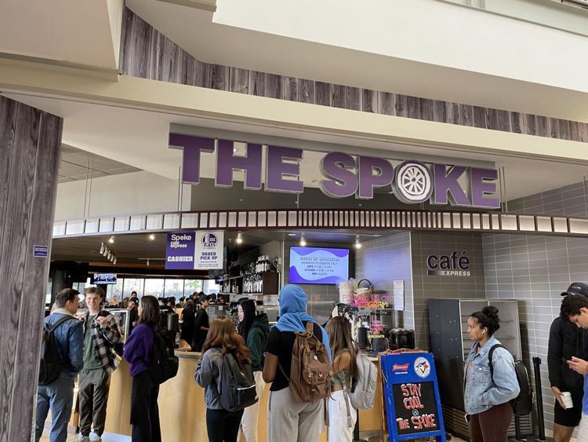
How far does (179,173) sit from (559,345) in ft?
15.5

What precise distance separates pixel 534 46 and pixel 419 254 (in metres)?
3.59

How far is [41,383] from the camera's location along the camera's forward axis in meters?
3.86

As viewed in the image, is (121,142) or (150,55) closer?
(150,55)

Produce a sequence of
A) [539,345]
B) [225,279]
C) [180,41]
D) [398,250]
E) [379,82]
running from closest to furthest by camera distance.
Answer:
[180,41]
[379,82]
[539,345]
[398,250]
[225,279]

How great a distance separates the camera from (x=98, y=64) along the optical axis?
288cm

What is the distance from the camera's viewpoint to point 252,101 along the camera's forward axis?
3.45m

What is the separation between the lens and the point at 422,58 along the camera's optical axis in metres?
3.78

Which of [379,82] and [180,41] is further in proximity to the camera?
[379,82]

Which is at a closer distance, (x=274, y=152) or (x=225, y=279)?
(x=274, y=152)

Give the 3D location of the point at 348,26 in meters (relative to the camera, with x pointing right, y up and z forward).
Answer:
(0.45, 1.61, 3.60)

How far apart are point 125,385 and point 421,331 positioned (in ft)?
14.1

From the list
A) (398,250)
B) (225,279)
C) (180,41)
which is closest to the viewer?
(180,41)

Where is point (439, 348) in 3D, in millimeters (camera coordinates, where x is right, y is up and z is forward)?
(2177, -1913, 6512)

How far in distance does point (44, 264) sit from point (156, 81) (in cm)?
153

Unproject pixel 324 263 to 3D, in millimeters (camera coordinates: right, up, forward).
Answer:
(578, -810, 8328)

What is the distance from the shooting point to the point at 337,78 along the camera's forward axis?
4027 mm

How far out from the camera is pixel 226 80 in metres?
3.77

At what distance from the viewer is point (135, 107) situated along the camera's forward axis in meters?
3.20

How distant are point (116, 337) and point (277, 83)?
3224mm

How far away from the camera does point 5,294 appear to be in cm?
283

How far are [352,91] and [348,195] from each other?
103 centimetres

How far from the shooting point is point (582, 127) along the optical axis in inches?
198
